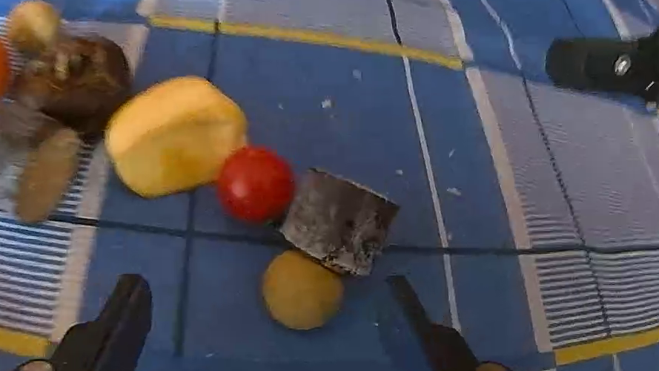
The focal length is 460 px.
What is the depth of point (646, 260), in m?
0.167
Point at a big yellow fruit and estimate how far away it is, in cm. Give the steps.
Position in the image: (177, 136)
Edges: (111, 160), (242, 111)
Size in pixels = sqrt((242 - 111)^2 + (160 - 111)^2) = 140 px
Real size ≈ 4.8 cm
Depth = focal length * real size / size in pixels = 460 * 4.8 / 140 = 15.8 cm
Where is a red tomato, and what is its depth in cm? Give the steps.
Position in the image: (256, 183)
Edges: (236, 219), (274, 152)
Size in pixels = sqrt((274 - 236)^2 + (219 - 152)^2) = 77 px
Real size ≈ 2.5 cm
Depth = focal length * real size / size in pixels = 460 * 2.5 / 77 = 14.9 cm
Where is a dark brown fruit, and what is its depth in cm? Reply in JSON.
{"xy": [77, 79], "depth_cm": 15.5}
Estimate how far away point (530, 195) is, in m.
0.181
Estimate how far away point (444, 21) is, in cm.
24.3
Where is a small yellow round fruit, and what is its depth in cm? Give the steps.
Position in the image: (303, 289)
Edges: (264, 271), (334, 315)
Size in pixels = sqrt((334 - 264)^2 + (315 - 271)^2) = 83 px
Real size ≈ 2.5 cm
Depth = focal length * real size / size in pixels = 460 * 2.5 / 83 = 13.9 cm
